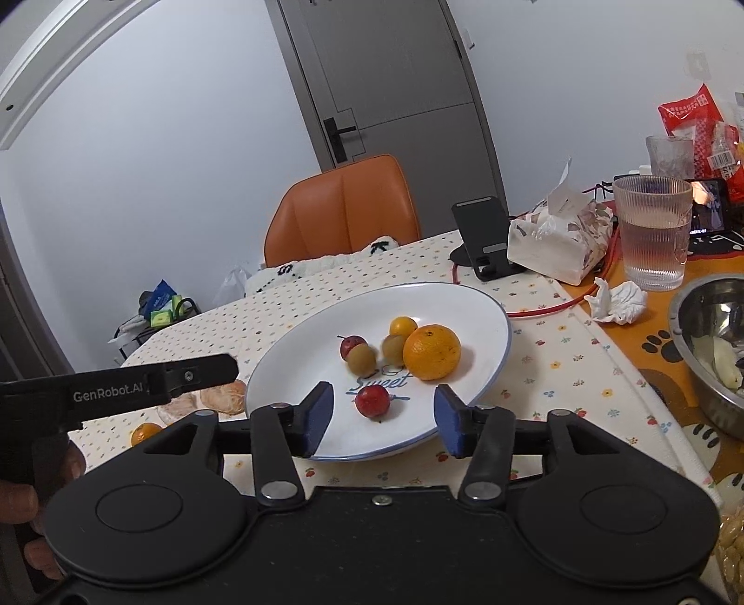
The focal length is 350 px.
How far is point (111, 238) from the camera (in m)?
1.67
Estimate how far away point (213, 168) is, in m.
1.58
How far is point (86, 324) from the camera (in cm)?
190.3
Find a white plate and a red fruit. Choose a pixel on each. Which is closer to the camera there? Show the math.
White plate: at (303, 358), depth ≈ 30.7 cm
Red fruit: at (373, 399), depth ≈ 22.5 cm
Depths: 22.5 < 30.7
Closer: red fruit
